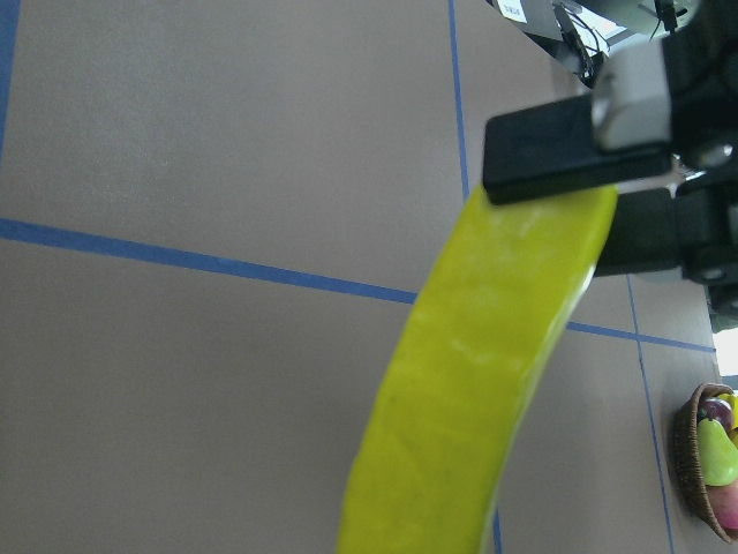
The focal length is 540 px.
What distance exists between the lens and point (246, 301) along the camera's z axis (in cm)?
34.3

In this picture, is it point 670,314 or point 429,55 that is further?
point 670,314

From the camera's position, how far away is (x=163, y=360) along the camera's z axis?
0.978ft

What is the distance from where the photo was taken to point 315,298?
38.3 cm

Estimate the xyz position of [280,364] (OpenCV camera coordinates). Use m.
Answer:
(-0.058, 0.056, 0.351)

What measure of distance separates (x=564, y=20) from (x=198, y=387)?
3.211 feet

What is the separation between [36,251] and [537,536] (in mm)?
488

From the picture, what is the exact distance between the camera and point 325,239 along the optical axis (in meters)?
0.402

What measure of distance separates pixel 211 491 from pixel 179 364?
0.242 feet

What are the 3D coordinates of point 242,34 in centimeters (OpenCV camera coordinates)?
(-9.1, -17.7, 38.6)

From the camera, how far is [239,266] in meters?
0.344

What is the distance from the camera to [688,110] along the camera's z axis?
111 millimetres

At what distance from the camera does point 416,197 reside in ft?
1.607

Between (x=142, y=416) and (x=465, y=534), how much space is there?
209 millimetres

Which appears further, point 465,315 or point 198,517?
point 198,517

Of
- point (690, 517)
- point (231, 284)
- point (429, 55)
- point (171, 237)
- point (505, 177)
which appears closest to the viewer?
point (505, 177)

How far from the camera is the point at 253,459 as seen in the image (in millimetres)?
324

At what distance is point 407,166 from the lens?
49.0cm

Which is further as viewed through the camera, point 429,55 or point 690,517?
point 690,517

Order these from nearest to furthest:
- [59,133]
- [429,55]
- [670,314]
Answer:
[59,133]
[429,55]
[670,314]

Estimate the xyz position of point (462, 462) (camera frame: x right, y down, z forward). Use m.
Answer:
(0.024, 0.047, 0.138)

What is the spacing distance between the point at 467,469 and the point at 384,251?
0.316 meters

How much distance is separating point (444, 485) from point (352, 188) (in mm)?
322
